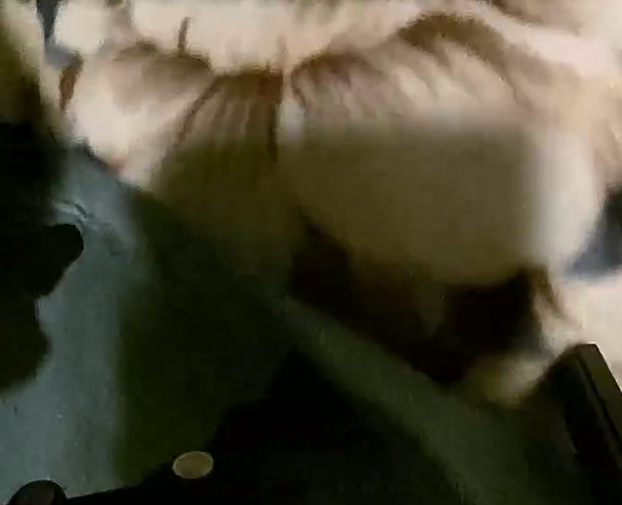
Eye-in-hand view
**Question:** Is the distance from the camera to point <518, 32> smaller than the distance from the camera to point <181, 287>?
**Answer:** Yes.

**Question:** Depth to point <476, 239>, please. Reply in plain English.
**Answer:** Point <476, 239> sits about 10.8 cm away.

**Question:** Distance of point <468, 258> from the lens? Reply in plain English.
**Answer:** 11.0 cm.

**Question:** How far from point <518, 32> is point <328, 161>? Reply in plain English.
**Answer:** roughly 4.8 cm

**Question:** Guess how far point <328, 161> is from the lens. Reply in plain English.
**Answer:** The depth is 11.5 cm.

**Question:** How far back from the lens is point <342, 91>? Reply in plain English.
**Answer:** The camera is 11.3 cm from point <342, 91>.

